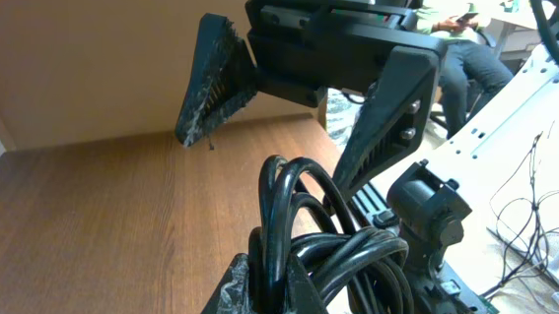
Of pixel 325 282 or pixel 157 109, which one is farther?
pixel 157 109

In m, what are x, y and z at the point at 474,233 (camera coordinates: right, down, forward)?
(0.992, 0.392, 1.631)

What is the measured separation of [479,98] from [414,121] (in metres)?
2.226

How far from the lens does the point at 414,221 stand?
38.9 cm

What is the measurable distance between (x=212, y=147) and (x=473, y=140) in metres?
0.515

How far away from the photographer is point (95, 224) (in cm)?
56.7

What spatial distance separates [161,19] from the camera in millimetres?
719

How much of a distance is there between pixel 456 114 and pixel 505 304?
46.11 inches

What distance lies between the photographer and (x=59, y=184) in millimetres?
666

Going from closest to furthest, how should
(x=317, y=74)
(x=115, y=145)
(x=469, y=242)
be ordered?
(x=317, y=74)
(x=115, y=145)
(x=469, y=242)

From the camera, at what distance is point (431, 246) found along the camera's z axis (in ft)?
1.325

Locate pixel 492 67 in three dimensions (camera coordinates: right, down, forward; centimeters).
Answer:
(126.9, -53.5, 191.9)

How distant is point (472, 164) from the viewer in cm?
36.7

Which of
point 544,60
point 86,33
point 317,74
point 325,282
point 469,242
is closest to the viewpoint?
point 325,282

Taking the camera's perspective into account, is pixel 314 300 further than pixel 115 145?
No

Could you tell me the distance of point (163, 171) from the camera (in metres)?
0.703

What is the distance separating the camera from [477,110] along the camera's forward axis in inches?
80.57

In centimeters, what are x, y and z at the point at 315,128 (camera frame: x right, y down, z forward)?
(9.7, -7.6, 85.9)

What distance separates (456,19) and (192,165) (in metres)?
2.270

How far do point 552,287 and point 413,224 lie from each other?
1.501 meters

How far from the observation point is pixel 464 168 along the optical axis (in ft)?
1.208

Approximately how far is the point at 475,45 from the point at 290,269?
243.0cm

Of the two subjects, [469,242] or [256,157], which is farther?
[469,242]
